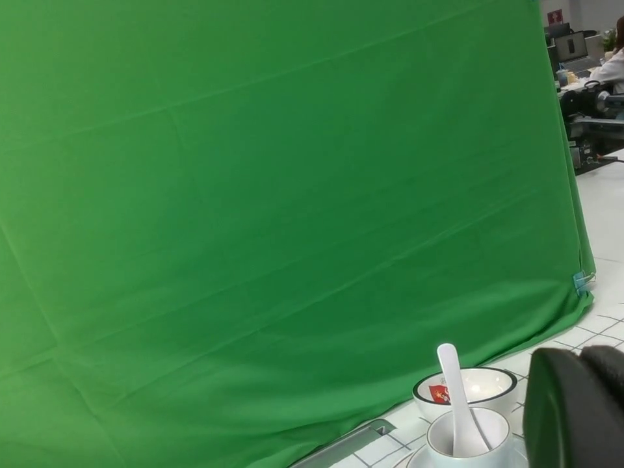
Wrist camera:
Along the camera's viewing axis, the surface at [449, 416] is 21.3 in out.
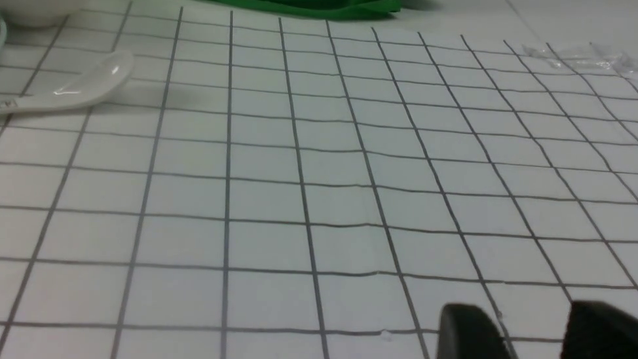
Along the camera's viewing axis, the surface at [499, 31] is 24.8 in out.
